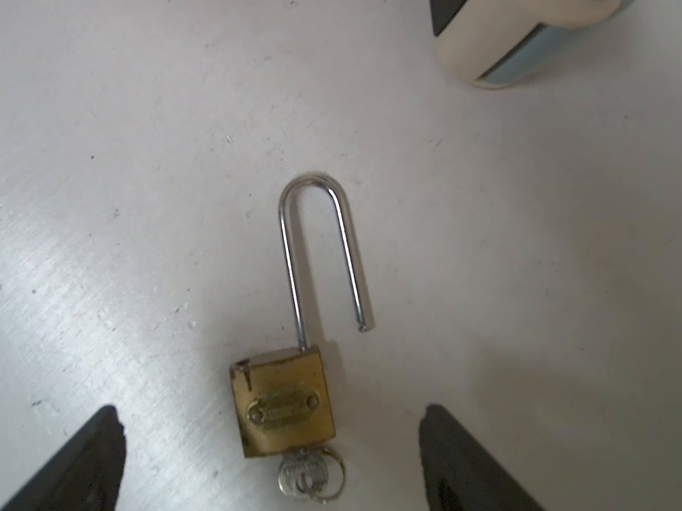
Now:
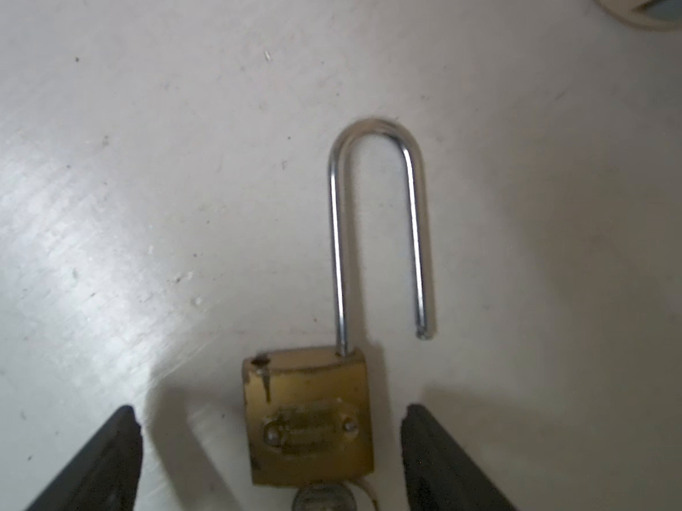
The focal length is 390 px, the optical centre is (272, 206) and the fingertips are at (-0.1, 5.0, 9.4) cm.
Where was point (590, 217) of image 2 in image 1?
[475, 226]
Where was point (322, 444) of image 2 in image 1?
[293, 418]
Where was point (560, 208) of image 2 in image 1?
[452, 222]
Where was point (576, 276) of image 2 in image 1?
[472, 270]
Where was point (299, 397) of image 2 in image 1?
[271, 384]
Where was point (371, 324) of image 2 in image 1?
[325, 326]
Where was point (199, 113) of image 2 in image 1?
[183, 185]
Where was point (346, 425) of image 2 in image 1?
[310, 401]
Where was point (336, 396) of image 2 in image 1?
[300, 380]
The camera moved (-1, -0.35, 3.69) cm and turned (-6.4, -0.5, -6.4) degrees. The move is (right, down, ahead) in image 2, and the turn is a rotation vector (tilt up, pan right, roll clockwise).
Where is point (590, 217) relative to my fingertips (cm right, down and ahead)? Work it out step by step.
Match in image 1: (475, 226)
Lens distortion: small
With the camera's turn undone = (475, 226) rotated by (6.4, 0.5, 6.4) degrees = (478, 205)
Shift in x = 478 − 590 = -112 px
Pixels from centre = 478 − 272 = 206 px
Depth = (focal length × move right − pixels from centre × move ahead) / shift = (390 × (-1) − 206 × 3.69) / (-112) = (-390 − 760.14) / (-112) = -1150.14 / (-112) = 10.3 cm
Right of the camera = (x − centre x) × depth / focal length = (590 − 272) × 10.3 / 390 = 8.4 cm
Down from the camera = (y − centre y) × depth / focal length = (217 − 206) × 10.3 / 390 = 0.3 cm
From the fingertips = (right, down, depth) − fingertips = (8.4, 0.3, 10.3) − (-0.1, 5.0, 9.4) = (8.5, -4.7, 0.9) cm
Between the fingers? no
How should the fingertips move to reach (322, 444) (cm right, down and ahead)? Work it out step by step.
Match in image 1: (293, 418)
Lens distortion: small
With the camera's turn undone = (293, 418) rotated by (6.4, 0.5, 6.4) degrees = (275, 366)
Shift in y = 366 − 444 = -78 px
Pixels from centre = 366 − 206 = 160 px
Depth = (focal length × move down − pixels from centre × move ahead) / shift = (390 × (-0.35) − 160 × 3.69) / (-78) = (-136.5 − 590.4) / (-78) = -726.9 / (-78) = 9.3 cm
Right of the camera ≈ 1.2 cm
Down from the camera ≈ 5.4 cm
From the fingertips = (right, down, depth) − fingertips = (1.2, 5.4, 9.3) − (-0.1, 5.0, 9.4) = (1.3, 0.4, -0.1) cm
Between the fingers? yes
